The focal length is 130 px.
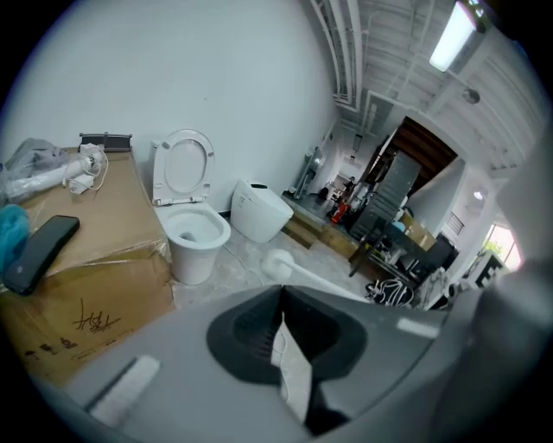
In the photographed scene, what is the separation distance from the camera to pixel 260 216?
1250 millimetres

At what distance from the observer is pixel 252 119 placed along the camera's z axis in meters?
1.057

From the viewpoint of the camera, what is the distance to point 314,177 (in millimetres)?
3291

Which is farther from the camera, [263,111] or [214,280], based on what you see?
[263,111]

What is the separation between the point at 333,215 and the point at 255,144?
6.441 ft

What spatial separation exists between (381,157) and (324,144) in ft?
5.162

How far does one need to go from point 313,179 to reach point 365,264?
89.87 inches

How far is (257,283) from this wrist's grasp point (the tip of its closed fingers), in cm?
95.3

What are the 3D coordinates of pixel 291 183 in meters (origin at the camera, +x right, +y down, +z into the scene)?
(0.249, -0.826, 2.776)

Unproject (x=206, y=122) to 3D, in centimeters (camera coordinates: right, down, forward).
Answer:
(-53.6, -72.7, 74.4)

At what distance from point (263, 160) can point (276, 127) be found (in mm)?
432

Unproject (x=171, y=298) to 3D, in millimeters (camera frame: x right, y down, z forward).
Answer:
(-255, 179, 227)

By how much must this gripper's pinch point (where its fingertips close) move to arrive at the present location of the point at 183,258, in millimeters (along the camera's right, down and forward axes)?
(-481, 126, 431)

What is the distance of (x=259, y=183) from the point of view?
1416 millimetres

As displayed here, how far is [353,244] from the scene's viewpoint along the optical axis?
6.641ft

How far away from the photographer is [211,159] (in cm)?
71.7

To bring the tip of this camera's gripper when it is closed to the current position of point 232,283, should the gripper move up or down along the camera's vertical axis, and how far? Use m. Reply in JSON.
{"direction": "down", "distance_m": 0.387}

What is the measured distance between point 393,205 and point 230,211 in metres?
2.650

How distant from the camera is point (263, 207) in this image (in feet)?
3.954

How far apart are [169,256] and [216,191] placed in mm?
1164

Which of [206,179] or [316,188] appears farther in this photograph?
[316,188]

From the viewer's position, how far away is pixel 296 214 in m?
2.224

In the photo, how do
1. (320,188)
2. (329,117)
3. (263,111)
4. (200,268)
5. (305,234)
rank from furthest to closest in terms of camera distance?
(320,188), (329,117), (305,234), (263,111), (200,268)

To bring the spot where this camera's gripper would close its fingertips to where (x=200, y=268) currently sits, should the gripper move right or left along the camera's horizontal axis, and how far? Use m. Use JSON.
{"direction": "left", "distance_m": 0.461}

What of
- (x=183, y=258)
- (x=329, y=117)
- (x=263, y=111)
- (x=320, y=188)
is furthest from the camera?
(x=320, y=188)

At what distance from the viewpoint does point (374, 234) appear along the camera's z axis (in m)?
1.894

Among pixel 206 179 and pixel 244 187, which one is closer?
pixel 206 179
